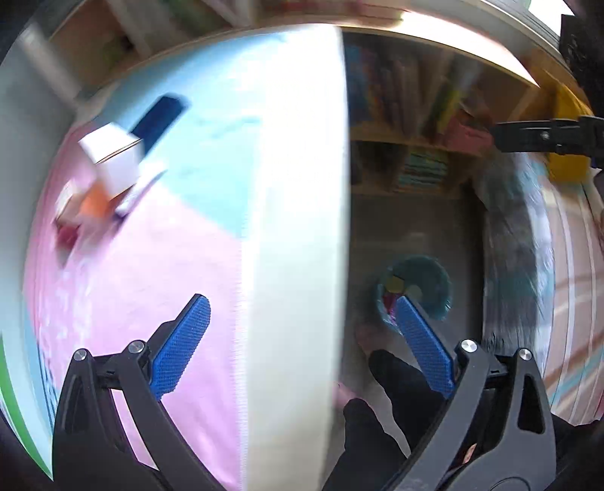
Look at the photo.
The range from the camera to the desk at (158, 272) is 18.3 cm.
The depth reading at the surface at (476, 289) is 83.1 cm.
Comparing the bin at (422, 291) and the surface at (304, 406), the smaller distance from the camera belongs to the surface at (304, 406).
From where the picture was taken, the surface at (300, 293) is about 16.9 cm away.
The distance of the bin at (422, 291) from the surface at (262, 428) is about 74.1 cm.
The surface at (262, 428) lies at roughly 13.9 cm from the camera.
